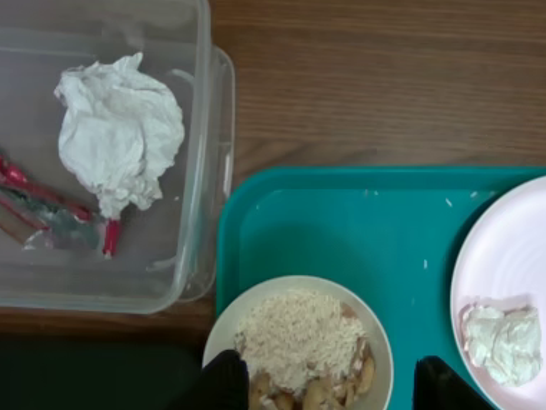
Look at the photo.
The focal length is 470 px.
> If the image were cropped to keep only x >= width / 2, would the white tissue at (122, 132) be cut out?
Options: yes | no
yes
> Is the part of the teal serving tray at (364, 228) lost if only the right half of the frame is kept?
Options: no | yes
no
> If a hand at the photo's centre retreats from the teal serving tray at (364, 228), does it go left or right?
Options: left | right
left
